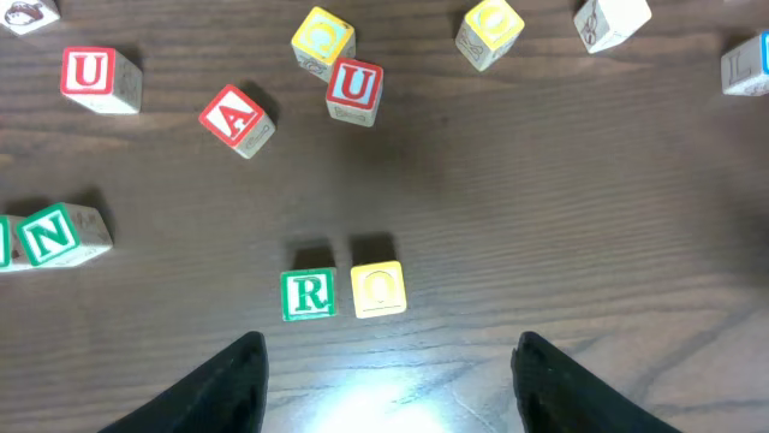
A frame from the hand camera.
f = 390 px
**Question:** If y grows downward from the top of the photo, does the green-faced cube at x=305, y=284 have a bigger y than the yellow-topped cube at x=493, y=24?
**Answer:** yes

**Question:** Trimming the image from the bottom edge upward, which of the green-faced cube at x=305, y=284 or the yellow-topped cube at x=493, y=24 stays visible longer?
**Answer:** the yellow-topped cube

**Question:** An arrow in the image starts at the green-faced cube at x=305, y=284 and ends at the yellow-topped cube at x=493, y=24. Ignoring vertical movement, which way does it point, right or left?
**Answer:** right

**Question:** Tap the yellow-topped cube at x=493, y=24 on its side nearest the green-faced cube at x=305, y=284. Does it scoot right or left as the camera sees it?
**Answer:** right

